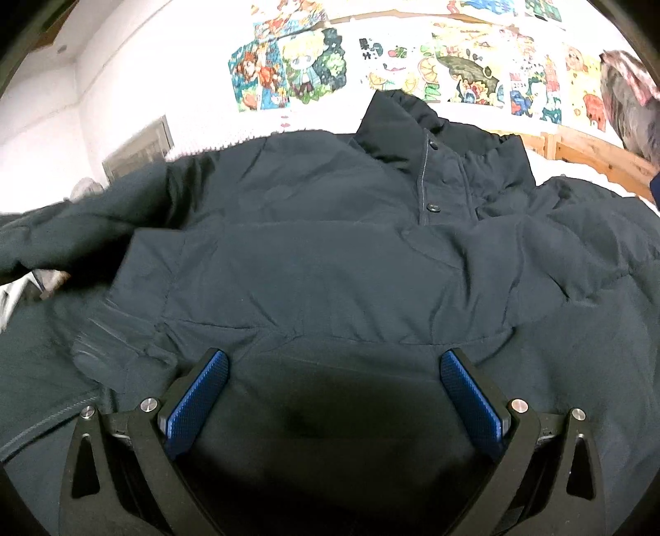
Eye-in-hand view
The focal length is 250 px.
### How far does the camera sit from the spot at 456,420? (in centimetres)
It's roughly 8.0 centimetres from the lens.

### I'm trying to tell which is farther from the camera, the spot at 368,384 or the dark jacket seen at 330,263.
That would be the dark jacket seen at 330,263.

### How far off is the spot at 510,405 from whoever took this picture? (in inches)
Depth: 2.4 inches.

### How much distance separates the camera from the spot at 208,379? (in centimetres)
Close to 8.8 centimetres.

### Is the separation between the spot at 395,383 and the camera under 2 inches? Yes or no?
No.

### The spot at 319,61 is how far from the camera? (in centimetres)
Around 66.2 centimetres.

